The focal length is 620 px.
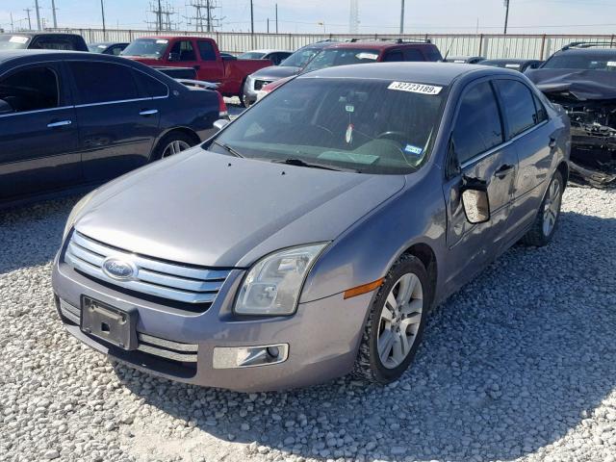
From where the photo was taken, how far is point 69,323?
3.15 meters

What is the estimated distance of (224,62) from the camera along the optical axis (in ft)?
53.6

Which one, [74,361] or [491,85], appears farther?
[491,85]

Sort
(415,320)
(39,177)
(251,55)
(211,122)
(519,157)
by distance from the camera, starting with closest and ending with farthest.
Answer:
(415,320) → (519,157) → (39,177) → (211,122) → (251,55)

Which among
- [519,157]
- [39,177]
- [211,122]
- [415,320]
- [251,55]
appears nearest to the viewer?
[415,320]

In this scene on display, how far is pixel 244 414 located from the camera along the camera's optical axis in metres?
3.01

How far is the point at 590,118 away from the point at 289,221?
6.26m

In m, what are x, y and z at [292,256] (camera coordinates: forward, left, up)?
(2.77, 0.07, -0.11)

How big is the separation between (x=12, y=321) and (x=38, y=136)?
238 centimetres

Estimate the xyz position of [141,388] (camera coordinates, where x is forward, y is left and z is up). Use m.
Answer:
(3.20, 0.86, -0.81)

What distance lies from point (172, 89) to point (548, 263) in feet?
14.3

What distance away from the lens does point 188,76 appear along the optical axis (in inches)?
541

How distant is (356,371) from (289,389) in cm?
36

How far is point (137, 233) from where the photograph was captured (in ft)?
9.70

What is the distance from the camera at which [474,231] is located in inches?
149

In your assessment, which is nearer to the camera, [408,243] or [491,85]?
[408,243]

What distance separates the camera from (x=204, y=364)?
2.70 meters

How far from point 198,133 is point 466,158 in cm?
411

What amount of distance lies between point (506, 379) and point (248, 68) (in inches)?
581

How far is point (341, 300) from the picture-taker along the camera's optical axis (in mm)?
2785

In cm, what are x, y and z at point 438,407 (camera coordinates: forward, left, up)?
(309, -65, -88)

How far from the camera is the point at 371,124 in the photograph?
383 centimetres
